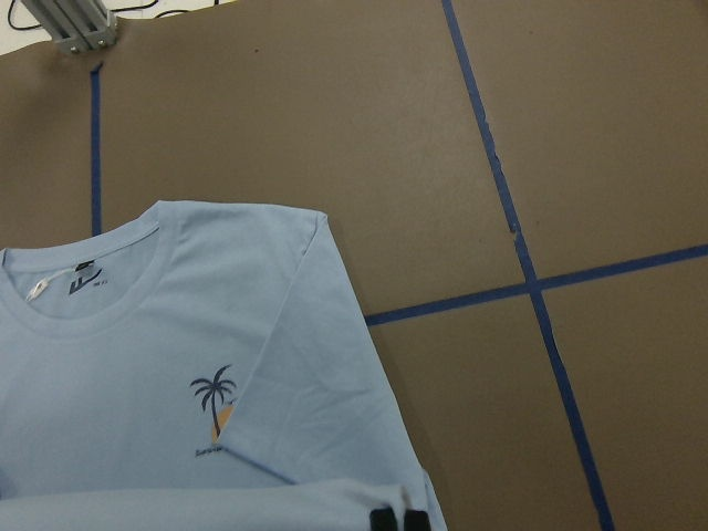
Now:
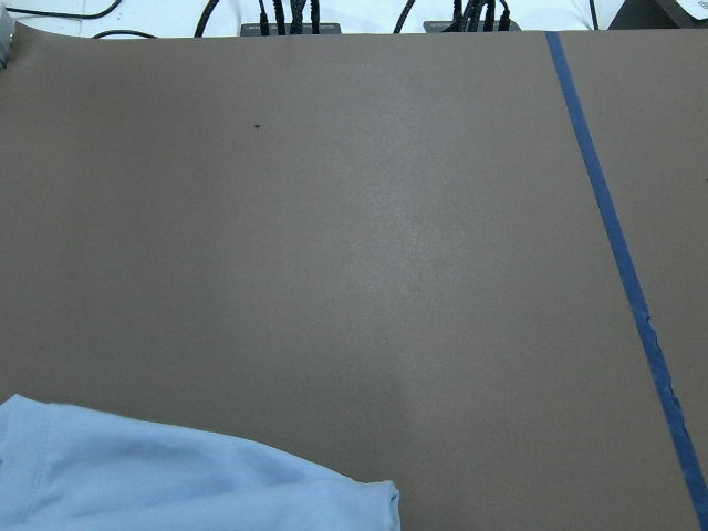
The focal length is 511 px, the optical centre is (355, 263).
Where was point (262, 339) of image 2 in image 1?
[273, 160]
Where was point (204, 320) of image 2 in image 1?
[242, 155]
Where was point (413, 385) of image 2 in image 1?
[352, 171]
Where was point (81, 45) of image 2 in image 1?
[153, 23]
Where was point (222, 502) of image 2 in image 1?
[262, 232]
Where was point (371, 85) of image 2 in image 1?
[321, 14]
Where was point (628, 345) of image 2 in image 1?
[473, 135]
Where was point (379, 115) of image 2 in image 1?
[327, 31]
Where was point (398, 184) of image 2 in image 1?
[340, 69]
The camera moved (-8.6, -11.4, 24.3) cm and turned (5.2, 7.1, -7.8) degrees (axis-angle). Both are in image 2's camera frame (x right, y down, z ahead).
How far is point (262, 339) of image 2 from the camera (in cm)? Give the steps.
Match in image 1: (273, 160)
Lens distortion: small
Corrected for the turn = (273, 160) rotated by (-5.2, -7.1, 7.8) degrees = (220, 191)
Parallax in y = 191 - 339 = -148 px
Pixels from centre = 191 - 263 = -72 px
Depth = (focal length * move down - pixels from centre * move ahead) / parallax = (511 * (-11.4) - (-72) * 24.3) / (-148) = (-5825.4 - (-1749.6)) / (-148) = -4075.8 / (-148) = 27.5 cm
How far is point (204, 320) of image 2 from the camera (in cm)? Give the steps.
Match in image 1: (242, 155)
Lens distortion: small
Corrected for the turn = (242, 155) rotated by (-5.2, -7.1, 7.8) degrees = (189, 181)
Parallax in y = 181 - 320 = -139 px
Pixels from centre = 181 - 263 = -82 px
Depth = (focal length * move down - pixels from centre * move ahead) / parallax = (511 * (-11.4) - (-82) * 24.3) / (-139) = (-5825.4 - (-1992.6)) / (-139) = -3832.8 / (-139) = 27.6 cm
